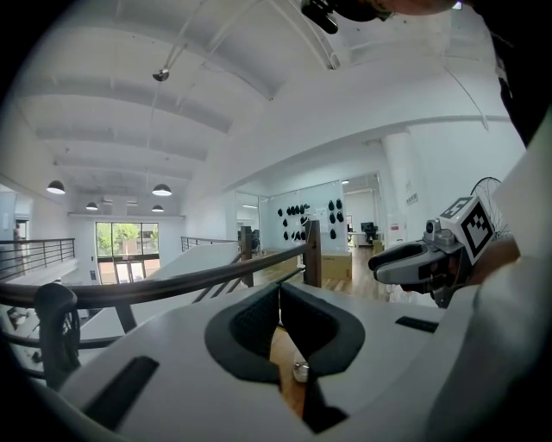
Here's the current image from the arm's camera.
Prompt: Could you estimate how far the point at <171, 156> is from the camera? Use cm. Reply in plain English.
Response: The camera is separated from the point at <171, 156> by 310 cm.

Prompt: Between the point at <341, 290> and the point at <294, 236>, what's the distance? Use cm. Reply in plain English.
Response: The actual distance between the point at <341, 290> and the point at <294, 236> is close to 200 cm.

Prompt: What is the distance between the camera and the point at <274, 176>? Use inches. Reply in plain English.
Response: Seen from the camera, the point at <274, 176> lies at a depth of 167 in.

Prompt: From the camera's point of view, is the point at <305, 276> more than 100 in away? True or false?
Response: false

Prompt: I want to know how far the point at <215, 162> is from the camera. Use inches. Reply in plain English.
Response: From the lens, the point at <215, 162> is about 121 in away.

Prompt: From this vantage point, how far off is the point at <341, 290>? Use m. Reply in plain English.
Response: The point at <341, 290> sits 2.07 m from the camera.

